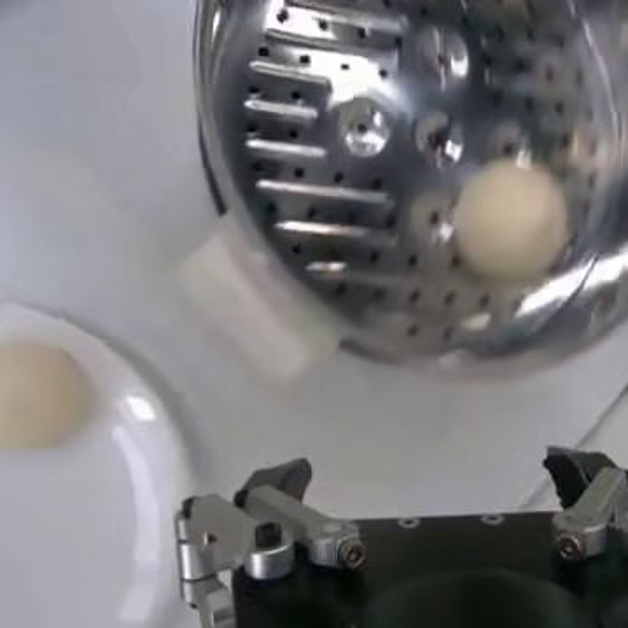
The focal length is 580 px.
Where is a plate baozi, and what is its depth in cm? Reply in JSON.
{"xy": [23, 392], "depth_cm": 42.9}
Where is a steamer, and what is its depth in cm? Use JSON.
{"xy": [413, 160], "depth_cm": 37.3}
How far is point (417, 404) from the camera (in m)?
0.540
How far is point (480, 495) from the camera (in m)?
0.565
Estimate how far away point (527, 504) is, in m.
0.579
